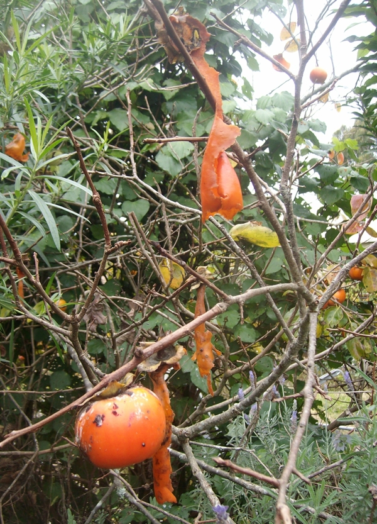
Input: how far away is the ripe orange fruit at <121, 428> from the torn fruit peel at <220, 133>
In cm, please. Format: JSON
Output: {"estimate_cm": 24.0}
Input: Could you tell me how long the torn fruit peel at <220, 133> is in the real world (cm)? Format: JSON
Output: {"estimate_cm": 16.4}
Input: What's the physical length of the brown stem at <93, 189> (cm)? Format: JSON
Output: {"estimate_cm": 9.4}
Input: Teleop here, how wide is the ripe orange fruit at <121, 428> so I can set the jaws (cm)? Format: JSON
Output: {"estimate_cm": 6.9}
